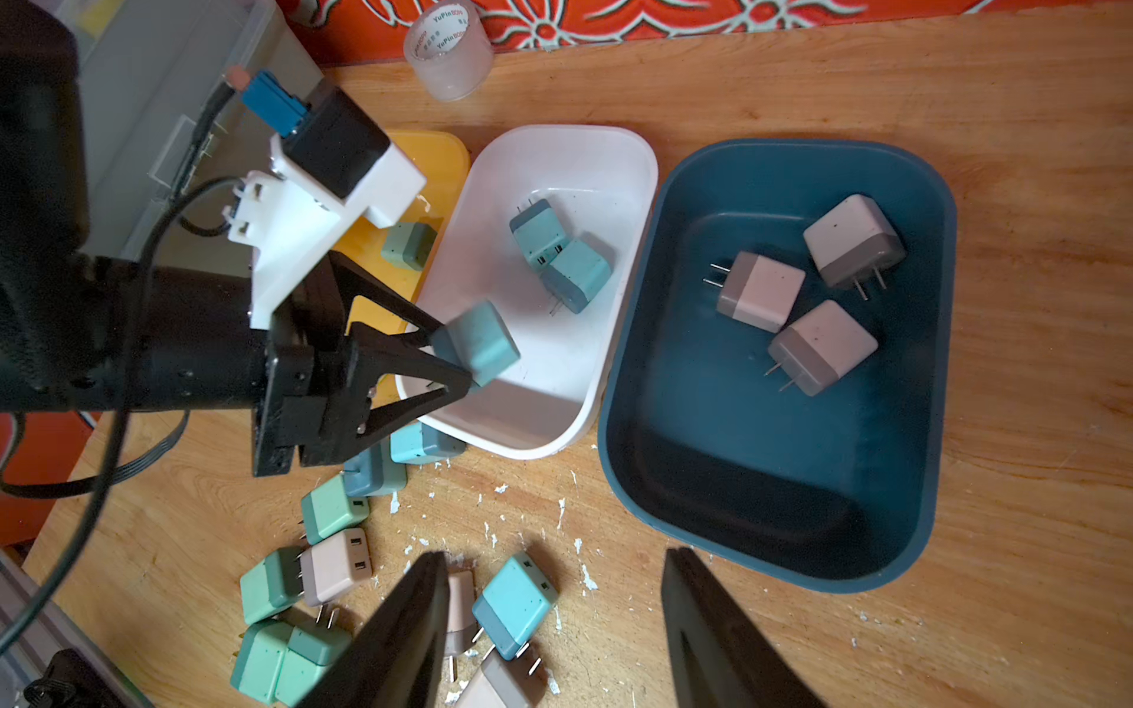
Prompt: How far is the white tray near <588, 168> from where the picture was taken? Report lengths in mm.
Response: The white tray near <588, 168> sits about 360 millimetres away.

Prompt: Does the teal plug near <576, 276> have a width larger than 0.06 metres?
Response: no

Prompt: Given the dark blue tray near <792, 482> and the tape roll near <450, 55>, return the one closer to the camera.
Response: The dark blue tray is closer to the camera.

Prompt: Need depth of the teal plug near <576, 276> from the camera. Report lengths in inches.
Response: Roughly 12.8 inches.

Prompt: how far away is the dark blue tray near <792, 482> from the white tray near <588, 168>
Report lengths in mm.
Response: They're about 283 millimetres apart.

